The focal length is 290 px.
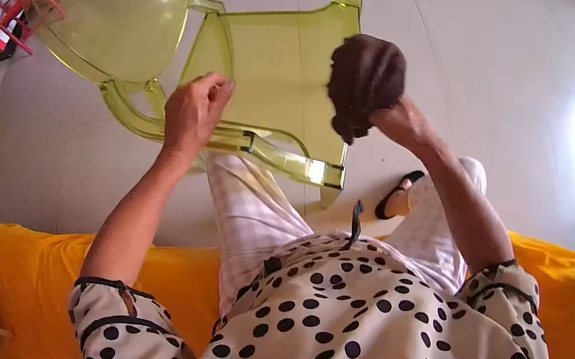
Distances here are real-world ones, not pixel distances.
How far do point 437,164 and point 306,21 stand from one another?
0.588 m

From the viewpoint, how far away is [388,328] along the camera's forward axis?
0.711 feet

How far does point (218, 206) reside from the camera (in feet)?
1.878

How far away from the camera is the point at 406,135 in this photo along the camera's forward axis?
12.63 inches

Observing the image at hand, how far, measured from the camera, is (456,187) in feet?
1.013

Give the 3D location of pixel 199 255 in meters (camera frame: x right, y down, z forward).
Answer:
(-0.169, 0.149, 0.540)

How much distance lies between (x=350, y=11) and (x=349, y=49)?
431 millimetres

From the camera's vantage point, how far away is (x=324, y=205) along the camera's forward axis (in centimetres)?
102.1

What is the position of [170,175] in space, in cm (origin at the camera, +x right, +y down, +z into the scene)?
(-14.5, -0.4, 34.4)

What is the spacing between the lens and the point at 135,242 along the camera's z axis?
30.7 centimetres

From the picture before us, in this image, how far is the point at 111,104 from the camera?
43.5 cm

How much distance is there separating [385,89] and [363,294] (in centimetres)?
22.9

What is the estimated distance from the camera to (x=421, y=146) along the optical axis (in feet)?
1.044

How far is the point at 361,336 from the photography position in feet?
0.699

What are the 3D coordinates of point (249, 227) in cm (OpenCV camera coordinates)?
(-7.0, 9.1, 54.4)
